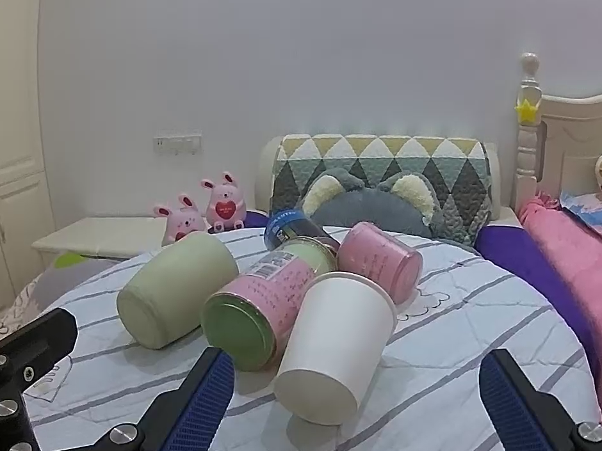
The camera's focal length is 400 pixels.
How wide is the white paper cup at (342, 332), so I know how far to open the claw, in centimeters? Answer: It's about 5.8 cm across.
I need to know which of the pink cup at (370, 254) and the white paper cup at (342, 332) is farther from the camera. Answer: I'd go with the pink cup.
